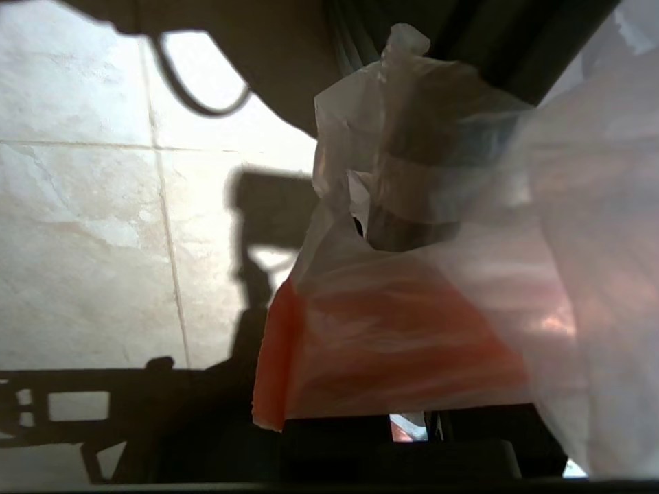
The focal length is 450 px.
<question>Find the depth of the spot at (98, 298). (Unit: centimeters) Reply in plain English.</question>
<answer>The depth at the spot at (98, 298) is 46.6 cm.</answer>
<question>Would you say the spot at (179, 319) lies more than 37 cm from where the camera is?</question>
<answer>Yes</answer>
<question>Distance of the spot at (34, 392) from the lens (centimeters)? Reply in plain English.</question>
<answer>From where the picture was taken, the spot at (34, 392) is about 55.7 cm away.</answer>
